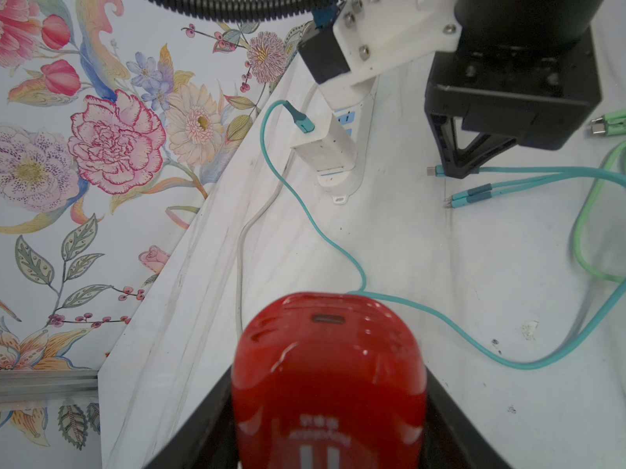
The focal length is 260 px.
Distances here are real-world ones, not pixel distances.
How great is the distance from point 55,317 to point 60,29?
17.49 inches

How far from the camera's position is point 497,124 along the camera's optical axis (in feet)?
0.359

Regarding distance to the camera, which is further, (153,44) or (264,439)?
(153,44)

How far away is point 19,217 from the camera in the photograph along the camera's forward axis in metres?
0.434

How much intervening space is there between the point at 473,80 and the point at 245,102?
20.53 inches

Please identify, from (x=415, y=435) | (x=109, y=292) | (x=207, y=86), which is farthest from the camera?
(x=109, y=292)

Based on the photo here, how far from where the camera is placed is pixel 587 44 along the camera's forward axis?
10.1cm

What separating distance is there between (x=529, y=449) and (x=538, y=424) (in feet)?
0.050

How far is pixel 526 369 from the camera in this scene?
0.564ft

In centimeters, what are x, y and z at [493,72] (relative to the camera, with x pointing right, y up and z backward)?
(7.9, 6.6, -10.8)

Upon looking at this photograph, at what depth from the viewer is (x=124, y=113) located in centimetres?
45.0

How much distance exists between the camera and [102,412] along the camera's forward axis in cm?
49.9

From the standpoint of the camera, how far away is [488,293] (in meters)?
0.199

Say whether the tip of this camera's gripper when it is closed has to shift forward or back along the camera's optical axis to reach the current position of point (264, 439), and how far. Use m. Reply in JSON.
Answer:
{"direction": "back", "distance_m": 0.028}

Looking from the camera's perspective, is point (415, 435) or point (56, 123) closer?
point (415, 435)

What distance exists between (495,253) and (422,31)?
0.164 meters

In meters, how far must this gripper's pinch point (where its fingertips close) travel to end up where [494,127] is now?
0.120

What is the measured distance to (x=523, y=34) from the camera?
9.6 cm

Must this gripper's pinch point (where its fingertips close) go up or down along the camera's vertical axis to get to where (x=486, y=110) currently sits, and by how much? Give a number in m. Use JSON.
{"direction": "up", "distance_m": 0.099}

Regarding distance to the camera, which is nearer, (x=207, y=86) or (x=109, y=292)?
(x=207, y=86)

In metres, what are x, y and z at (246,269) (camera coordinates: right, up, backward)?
(-0.094, -0.046, -0.390)

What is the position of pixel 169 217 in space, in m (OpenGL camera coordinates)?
(-0.288, 0.033, -0.557)

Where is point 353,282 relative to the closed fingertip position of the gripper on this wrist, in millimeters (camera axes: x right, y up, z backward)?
(37, 1, -179)

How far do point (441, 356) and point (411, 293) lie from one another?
0.052 m

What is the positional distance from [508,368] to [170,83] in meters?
0.582

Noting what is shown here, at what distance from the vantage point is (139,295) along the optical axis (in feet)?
1.926

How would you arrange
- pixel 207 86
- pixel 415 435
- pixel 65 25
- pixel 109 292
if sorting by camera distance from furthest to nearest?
pixel 109 292 → pixel 207 86 → pixel 65 25 → pixel 415 435
